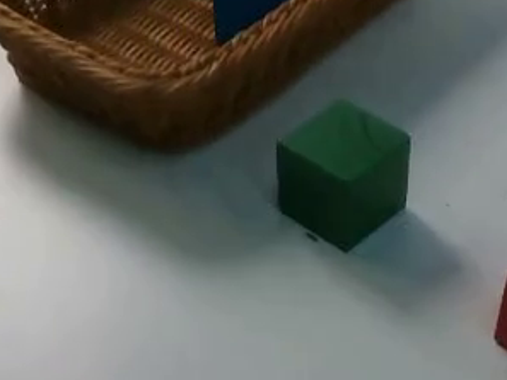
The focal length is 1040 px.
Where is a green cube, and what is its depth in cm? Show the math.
Position in the image: (343, 161)
Opposite edges: (309, 229), (375, 117)
Size in the image = √((375 - 309)² + (229 - 117)²) = 130 px
True size ≈ 6.6 cm
Distance = focal length × true size / size in the image = 1040 × 6.6 / 130 = 52.8 cm
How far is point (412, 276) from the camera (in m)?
0.532
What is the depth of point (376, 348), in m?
0.502
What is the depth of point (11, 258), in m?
0.552
